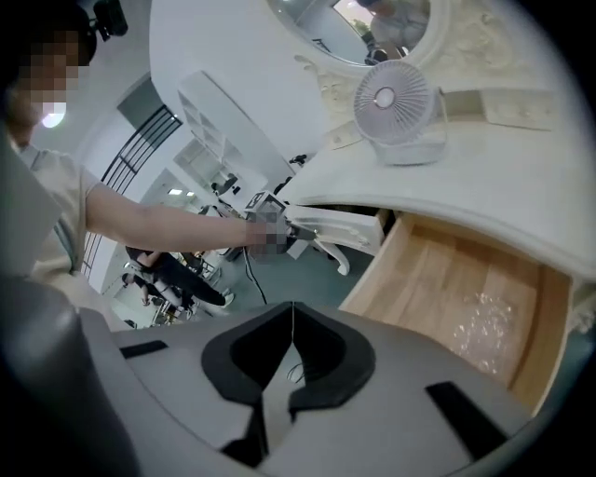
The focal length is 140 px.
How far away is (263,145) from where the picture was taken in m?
1.039

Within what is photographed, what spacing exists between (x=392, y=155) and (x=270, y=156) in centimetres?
109.3

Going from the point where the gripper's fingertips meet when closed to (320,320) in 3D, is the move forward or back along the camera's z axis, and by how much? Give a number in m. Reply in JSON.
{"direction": "back", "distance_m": 0.028}

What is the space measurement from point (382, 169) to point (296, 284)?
122.7cm

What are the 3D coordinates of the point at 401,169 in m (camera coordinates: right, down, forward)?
(0.200, -0.124, 0.211)

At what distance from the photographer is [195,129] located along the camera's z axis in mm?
1218

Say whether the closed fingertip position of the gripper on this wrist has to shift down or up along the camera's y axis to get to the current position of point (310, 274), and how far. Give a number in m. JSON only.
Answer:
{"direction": "down", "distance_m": 0.311}

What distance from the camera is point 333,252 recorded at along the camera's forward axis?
2.771 ft

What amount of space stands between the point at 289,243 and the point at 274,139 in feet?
3.297

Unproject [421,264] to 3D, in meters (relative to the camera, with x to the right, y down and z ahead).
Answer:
(0.244, 0.056, 0.214)

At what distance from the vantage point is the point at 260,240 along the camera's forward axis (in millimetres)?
310

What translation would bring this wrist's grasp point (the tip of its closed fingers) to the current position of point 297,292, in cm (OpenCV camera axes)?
(3.2, 47.2, 113.3)

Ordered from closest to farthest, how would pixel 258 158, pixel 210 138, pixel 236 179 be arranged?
pixel 258 158, pixel 210 138, pixel 236 179

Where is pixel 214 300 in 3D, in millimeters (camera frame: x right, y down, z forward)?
(-1108, 905, 1691)

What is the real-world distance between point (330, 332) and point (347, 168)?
1.287ft

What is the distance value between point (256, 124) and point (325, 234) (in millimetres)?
1121

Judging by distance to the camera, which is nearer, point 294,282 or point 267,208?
point 267,208

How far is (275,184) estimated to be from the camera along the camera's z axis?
1185mm

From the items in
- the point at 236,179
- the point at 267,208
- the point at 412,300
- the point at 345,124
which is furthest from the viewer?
the point at 236,179

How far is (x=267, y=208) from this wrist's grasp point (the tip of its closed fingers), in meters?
0.235

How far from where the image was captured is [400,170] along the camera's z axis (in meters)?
0.211

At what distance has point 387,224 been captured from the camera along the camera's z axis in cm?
27.9

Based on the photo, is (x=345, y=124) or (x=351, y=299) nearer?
(x=351, y=299)

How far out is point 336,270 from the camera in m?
1.112

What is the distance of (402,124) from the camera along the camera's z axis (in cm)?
14.1

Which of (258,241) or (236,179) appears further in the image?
(236,179)

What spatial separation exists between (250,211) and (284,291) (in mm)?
1209
